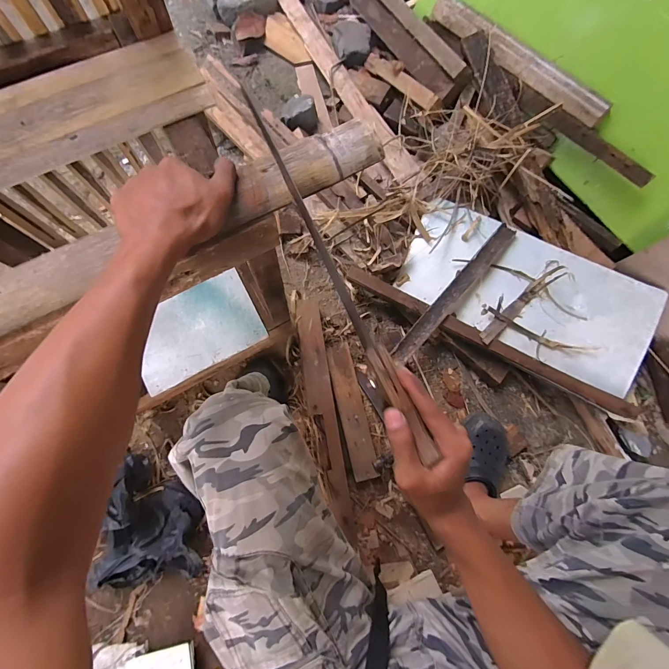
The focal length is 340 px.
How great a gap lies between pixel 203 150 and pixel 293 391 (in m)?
0.607

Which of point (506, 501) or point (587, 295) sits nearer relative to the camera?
point (506, 501)

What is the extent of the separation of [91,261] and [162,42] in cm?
27.7

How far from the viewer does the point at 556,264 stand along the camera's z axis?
838 millimetres

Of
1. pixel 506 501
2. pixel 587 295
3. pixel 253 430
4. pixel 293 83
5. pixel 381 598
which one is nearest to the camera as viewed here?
pixel 253 430

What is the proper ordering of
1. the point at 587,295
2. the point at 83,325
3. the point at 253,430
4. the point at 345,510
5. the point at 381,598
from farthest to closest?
the point at 587,295 > the point at 345,510 > the point at 381,598 > the point at 253,430 > the point at 83,325

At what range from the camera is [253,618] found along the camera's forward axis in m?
0.339

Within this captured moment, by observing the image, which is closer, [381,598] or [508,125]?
[381,598]

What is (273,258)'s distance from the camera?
48.9 centimetres

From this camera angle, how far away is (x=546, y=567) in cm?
46.3

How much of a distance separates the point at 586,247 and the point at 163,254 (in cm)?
99.9

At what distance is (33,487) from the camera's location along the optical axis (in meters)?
0.160

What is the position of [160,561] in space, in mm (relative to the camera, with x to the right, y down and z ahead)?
(-371, 485, 725)

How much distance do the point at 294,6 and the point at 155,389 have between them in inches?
48.79

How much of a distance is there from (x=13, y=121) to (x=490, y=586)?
67.5 cm

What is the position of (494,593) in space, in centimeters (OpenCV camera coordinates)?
(14.4, 23.4, 30.7)

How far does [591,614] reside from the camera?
0.392m

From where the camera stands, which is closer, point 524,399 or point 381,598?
point 381,598

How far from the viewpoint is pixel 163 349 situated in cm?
76.4

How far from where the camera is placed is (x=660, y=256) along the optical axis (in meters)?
0.821

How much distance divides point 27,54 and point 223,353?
1.745 ft

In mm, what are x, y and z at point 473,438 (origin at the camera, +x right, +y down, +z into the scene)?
(321, 241, 784)

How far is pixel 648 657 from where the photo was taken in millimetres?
282
